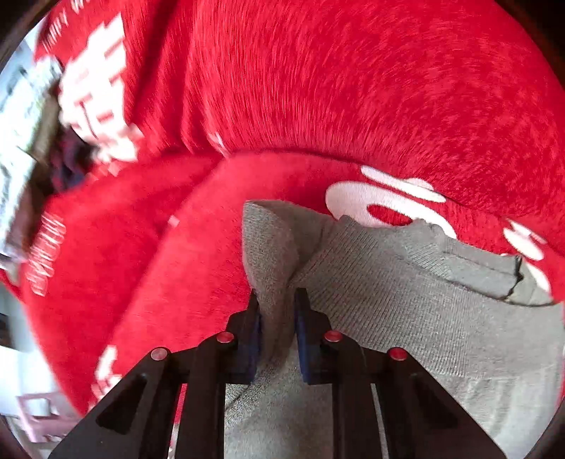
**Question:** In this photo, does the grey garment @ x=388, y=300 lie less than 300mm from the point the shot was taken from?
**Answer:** Yep

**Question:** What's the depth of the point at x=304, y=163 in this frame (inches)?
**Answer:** 8.6in

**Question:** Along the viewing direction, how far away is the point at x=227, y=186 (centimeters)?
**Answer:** 23.1cm

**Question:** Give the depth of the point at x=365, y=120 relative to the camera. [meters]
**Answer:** 0.147m

